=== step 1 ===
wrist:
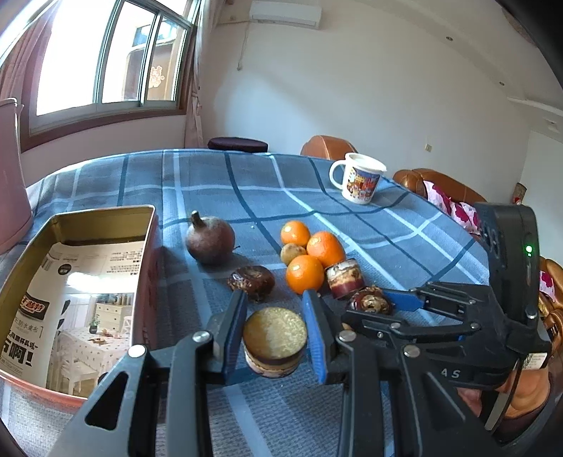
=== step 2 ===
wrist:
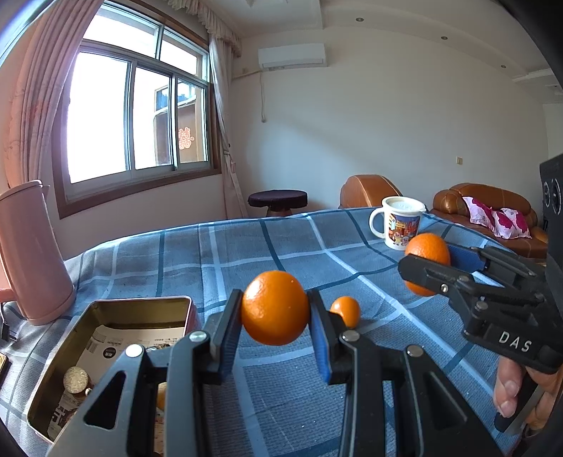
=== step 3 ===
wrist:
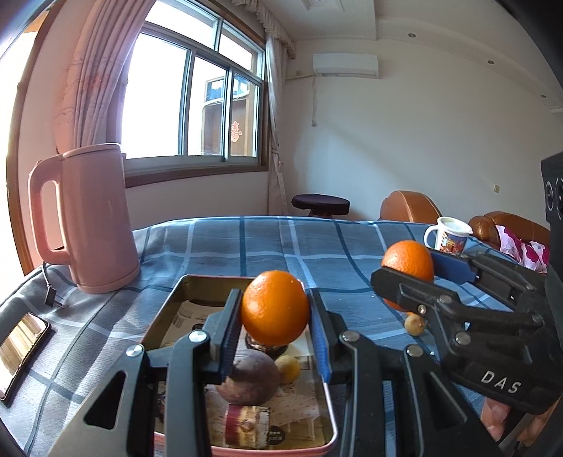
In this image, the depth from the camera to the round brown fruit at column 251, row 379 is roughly 12.2 cm.
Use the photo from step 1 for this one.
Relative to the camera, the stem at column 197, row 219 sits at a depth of 18.7 cm.
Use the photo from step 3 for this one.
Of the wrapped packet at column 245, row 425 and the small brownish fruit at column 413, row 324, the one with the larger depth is the small brownish fruit.
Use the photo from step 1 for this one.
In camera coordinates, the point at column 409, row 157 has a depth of 237.7 cm.
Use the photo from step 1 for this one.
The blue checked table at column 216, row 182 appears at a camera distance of 37.4 cm.
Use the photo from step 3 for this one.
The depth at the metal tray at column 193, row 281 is 25.0 cm.
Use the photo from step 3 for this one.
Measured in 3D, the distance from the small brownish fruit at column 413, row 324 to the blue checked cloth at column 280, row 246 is 27.6 cm.
